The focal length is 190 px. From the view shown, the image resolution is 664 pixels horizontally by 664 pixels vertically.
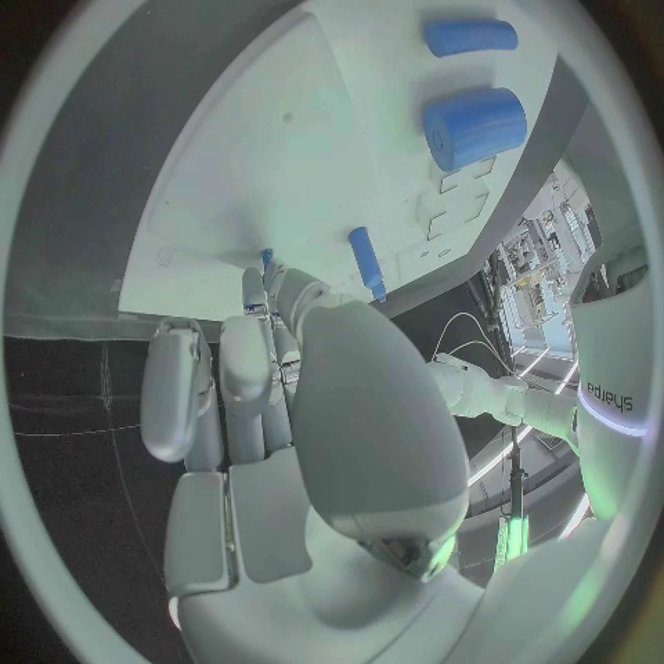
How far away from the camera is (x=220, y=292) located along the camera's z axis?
177mm

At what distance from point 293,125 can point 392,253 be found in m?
0.187

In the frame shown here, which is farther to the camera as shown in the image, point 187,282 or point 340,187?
point 187,282

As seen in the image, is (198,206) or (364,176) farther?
(364,176)

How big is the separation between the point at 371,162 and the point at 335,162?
2.5cm

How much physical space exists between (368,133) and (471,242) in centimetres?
31.3

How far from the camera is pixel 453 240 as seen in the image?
22.4cm

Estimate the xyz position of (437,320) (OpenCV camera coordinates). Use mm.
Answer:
(472, -36, 695)

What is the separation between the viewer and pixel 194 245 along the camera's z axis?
11.1cm

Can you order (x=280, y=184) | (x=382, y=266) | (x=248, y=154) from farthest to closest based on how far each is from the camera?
(x=382, y=266)
(x=280, y=184)
(x=248, y=154)

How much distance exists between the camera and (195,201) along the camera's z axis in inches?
3.24

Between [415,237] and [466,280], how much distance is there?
629mm

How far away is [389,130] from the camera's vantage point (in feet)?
0.259

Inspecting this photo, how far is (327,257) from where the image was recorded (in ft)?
0.616

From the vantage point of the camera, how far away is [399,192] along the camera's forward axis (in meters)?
0.128

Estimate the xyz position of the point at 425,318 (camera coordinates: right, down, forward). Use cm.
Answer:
(41.9, -4.1, 70.9)

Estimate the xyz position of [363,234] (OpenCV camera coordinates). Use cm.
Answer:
(3.1, -6.3, 14.2)

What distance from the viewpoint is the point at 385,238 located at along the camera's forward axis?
186mm

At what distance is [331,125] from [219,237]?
94 mm

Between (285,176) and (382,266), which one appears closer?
(285,176)

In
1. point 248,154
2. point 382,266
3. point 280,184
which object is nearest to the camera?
point 248,154

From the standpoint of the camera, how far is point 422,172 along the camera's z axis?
11.1 cm

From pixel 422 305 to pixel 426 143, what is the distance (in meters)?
0.715
